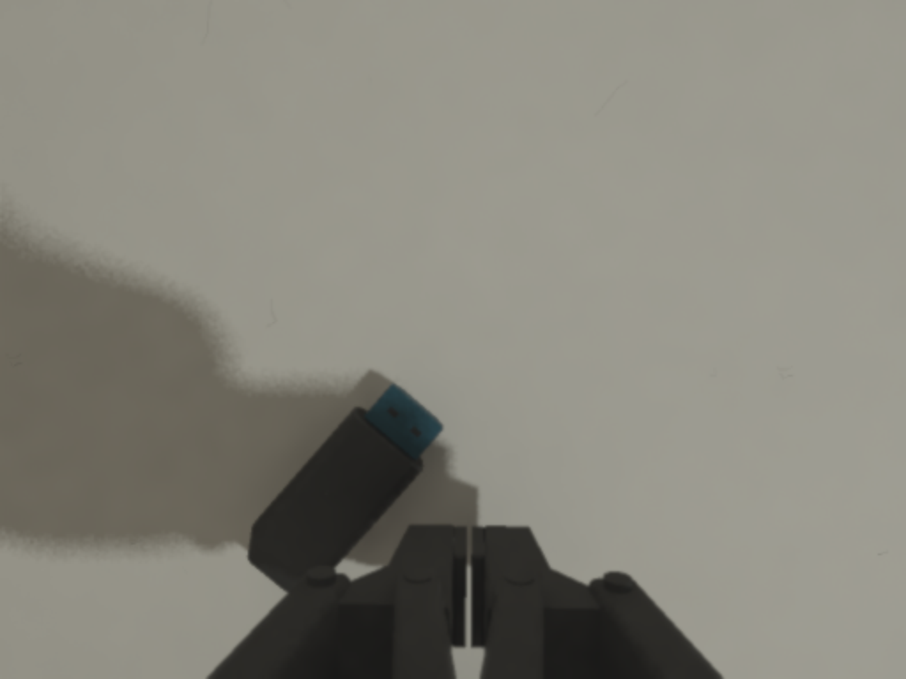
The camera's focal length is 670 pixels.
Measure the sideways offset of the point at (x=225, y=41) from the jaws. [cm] 5 cm left
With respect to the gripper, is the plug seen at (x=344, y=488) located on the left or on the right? Left
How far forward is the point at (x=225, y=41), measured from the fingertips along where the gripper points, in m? Around 0.01 m
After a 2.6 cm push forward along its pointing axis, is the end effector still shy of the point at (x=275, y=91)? No
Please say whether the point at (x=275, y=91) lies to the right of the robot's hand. No
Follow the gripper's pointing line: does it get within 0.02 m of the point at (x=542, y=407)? No
